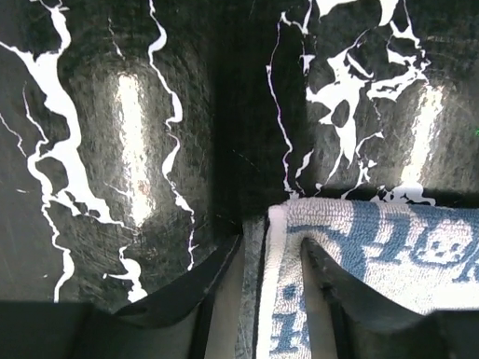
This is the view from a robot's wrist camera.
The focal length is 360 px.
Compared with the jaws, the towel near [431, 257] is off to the right.
